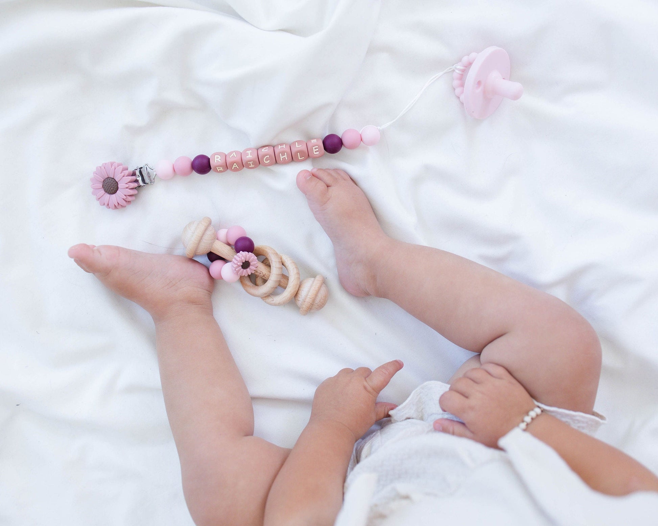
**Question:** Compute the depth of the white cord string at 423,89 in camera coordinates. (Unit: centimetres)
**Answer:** The depth is 48.1 centimetres.

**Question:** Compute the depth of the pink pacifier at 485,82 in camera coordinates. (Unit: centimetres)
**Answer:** The depth is 46.2 centimetres.

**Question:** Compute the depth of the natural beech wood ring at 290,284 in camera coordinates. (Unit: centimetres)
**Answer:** The depth is 46.8 centimetres.

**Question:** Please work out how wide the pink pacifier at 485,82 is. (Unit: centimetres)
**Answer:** 5.0 centimetres, roughly.

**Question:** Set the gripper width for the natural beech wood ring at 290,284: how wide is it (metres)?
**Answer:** I'd say 0.037 metres.

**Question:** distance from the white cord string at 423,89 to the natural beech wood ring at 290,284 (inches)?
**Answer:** I get 6.9 inches.

